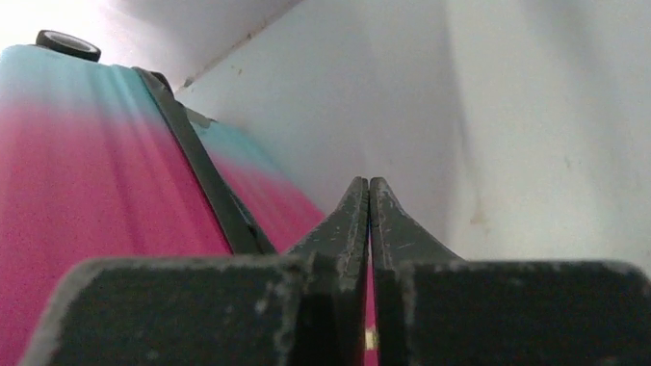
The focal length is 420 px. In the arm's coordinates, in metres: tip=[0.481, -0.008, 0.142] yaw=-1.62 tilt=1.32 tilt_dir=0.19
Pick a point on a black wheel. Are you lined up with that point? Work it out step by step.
Black wheel: at (70, 43)
Where the gripper would land if it went straight down: (529, 221)
Gap right in the picture: about -0.341 m
Gap up in the picture: about 0.184 m
Picture right, in the arm's axes = (cos(yaw), sin(yaw)) = (cos(-1.62), sin(-1.62)) = (-0.049, -0.999)
Picture up, in the arm's axes = (-sin(yaw), cos(yaw)) = (0.999, -0.049)
Move = gap right * picture right + gap up * picture up = -0.341 * (-0.049, -0.999) + 0.184 * (0.999, -0.049) = (0.201, 0.332) m
New position = tip + move = (0.481, -0.008) + (0.201, 0.332) = (0.682, 0.324) m
Length of the move = sqrt(0.201^2 + 0.332^2) = 0.388 m
Lined up (within 0.02 m)? 0.388 >= 0.02, so no
